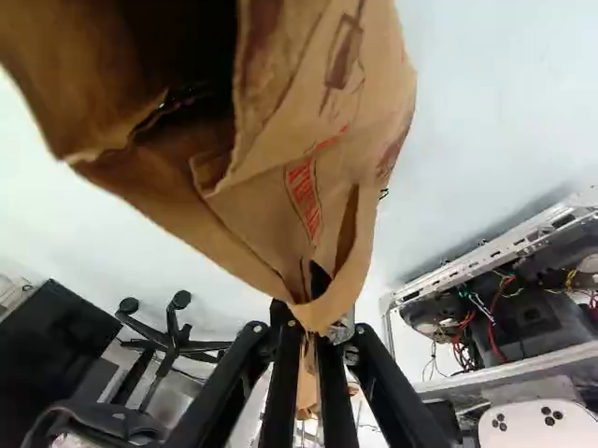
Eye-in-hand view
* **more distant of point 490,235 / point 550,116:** point 490,235
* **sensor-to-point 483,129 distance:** 40.8 cm
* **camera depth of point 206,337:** 132.3 cm
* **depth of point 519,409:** 29.4 cm
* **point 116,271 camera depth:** 98.0 cm
